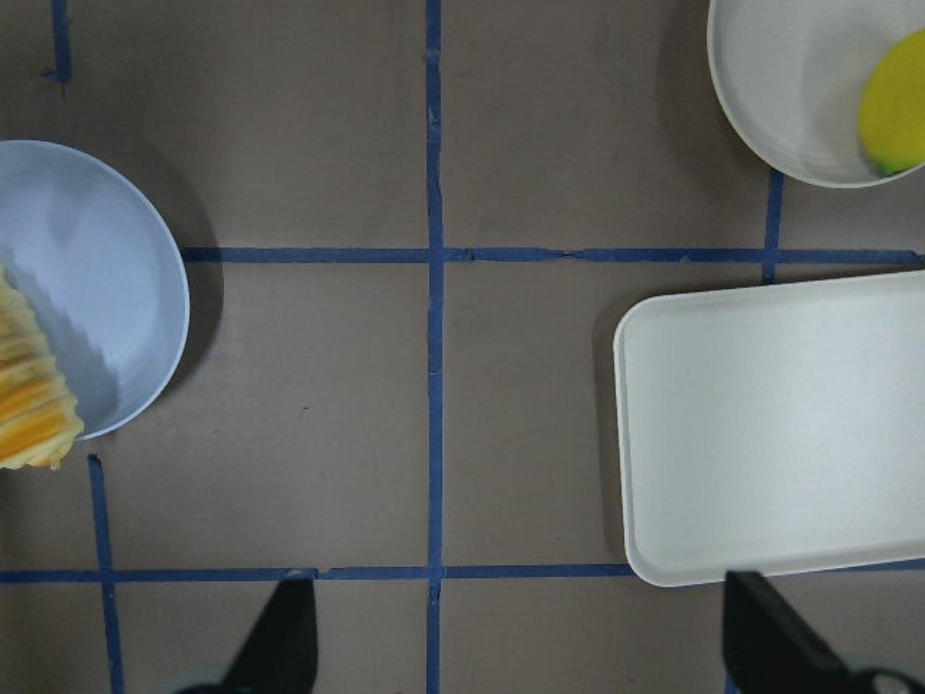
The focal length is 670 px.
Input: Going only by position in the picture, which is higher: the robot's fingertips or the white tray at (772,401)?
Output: the white tray at (772,401)
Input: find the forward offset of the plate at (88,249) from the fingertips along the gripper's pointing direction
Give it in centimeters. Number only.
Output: 30.9
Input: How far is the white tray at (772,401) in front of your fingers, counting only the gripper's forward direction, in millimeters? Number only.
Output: 335
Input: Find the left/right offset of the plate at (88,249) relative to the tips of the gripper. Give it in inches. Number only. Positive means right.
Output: -10.7
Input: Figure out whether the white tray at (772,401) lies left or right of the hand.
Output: right
